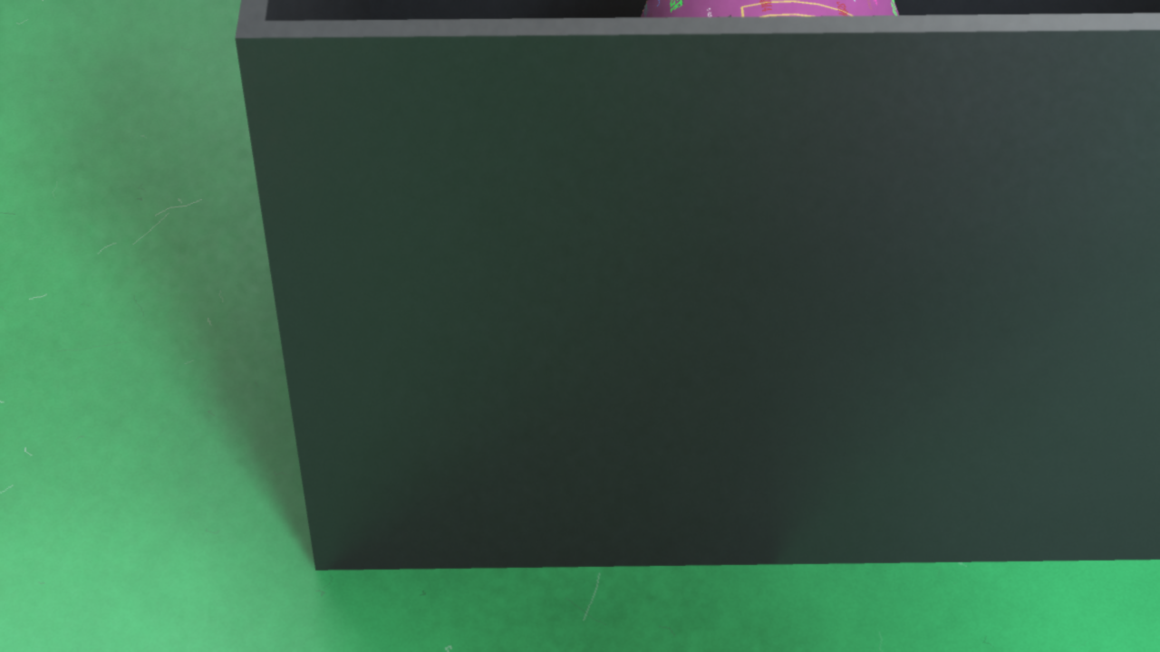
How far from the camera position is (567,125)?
0.408 metres

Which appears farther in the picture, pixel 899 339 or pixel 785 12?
pixel 785 12

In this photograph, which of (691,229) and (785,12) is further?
(785,12)

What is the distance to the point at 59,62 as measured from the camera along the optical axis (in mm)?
655

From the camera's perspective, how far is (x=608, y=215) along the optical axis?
42.6cm

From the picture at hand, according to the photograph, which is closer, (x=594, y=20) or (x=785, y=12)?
(x=594, y=20)

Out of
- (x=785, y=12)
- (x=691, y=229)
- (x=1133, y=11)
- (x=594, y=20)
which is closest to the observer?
(x=594, y=20)

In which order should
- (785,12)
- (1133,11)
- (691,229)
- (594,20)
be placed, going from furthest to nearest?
(1133,11), (785,12), (691,229), (594,20)

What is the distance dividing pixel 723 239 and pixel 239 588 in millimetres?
164

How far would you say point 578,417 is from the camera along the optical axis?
18.59 inches

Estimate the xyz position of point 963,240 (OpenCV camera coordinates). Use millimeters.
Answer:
(82, -18, 433)

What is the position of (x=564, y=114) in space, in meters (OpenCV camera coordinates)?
(-0.003, -0.043, 0.406)

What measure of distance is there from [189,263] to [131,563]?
10.9cm

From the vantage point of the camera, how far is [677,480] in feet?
1.606

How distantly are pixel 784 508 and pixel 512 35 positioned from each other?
160 millimetres

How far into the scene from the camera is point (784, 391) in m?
0.467

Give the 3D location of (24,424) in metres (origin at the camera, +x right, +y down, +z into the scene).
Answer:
(-0.150, 0.027, 0.547)

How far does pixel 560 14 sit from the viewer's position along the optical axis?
2.066 ft

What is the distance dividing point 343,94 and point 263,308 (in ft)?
0.612

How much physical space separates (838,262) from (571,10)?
217mm

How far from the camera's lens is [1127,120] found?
41.0 centimetres

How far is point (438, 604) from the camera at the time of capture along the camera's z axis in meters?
0.506

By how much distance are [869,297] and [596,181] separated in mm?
70
